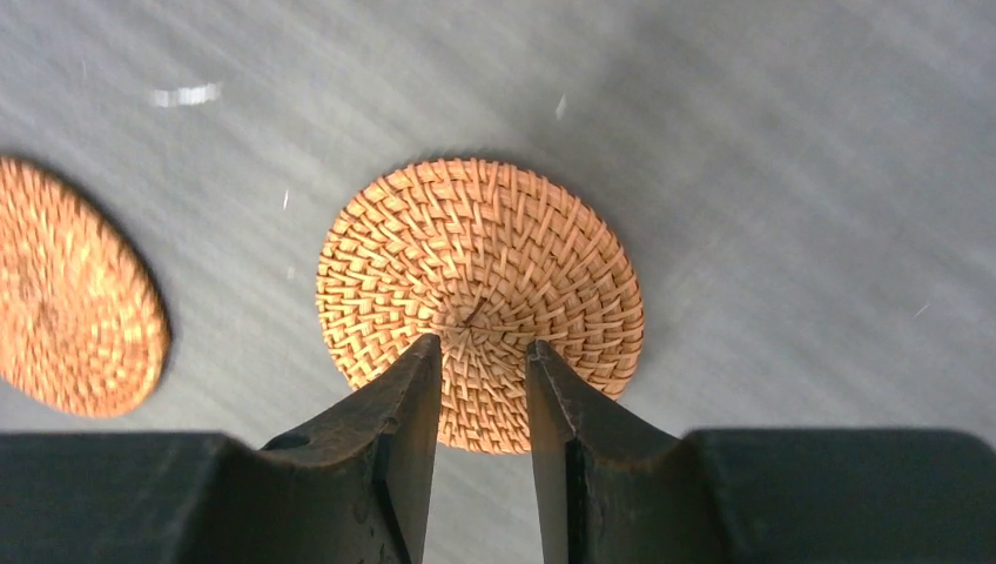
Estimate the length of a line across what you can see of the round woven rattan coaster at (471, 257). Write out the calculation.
Physical size ≈ 9.6 cm
Edge pixels: (339, 215), (622, 389)
Size in the image = √((622 - 339)² + (389 - 215)²) = 332 px
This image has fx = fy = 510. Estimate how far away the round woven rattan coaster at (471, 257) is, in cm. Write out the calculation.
Depth = focal length × physical size / size in the image = 510 × 9.6 / 332 = 14.7 cm
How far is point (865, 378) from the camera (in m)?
0.137
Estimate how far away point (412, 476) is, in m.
0.094
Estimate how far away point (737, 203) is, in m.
0.128
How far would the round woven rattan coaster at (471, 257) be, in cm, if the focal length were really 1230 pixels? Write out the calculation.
Depth = focal length × physical size / size in the image = 1230 × 9.6 / 332 = 35.6 cm
